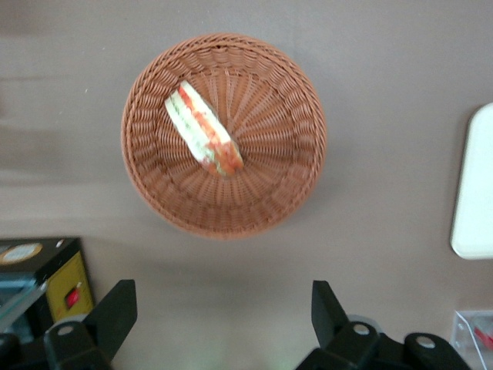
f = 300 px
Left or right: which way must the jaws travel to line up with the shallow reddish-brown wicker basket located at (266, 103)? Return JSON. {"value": "right"}
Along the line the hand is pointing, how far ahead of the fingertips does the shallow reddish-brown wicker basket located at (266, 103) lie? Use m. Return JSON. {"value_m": 0.313}
